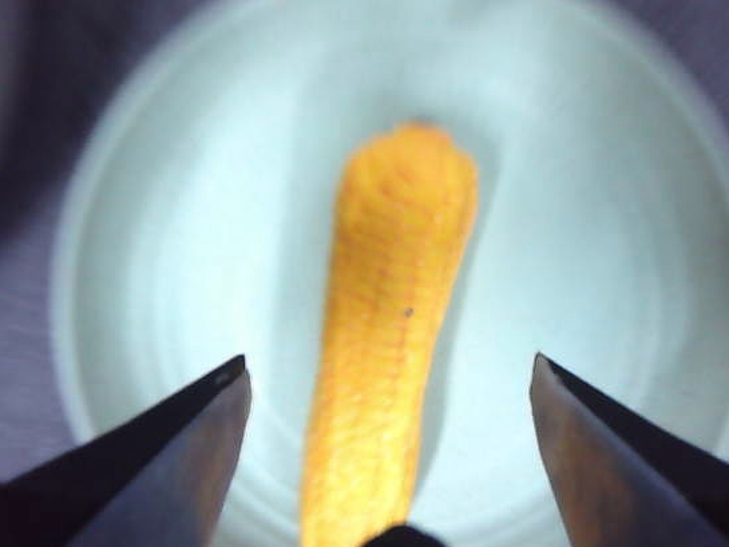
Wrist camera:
Do you think the spot at pixel (51, 145) or the spot at pixel (340, 478) is closer to the camera? The spot at pixel (340, 478)
What's the camera depth reading for the spot at pixel (541, 348)? [mm] 195 millimetres
What is the Euclidean distance between the spot at pixel (694, 158) and the spot at pixel (541, 348)? [mm] 73 millimetres
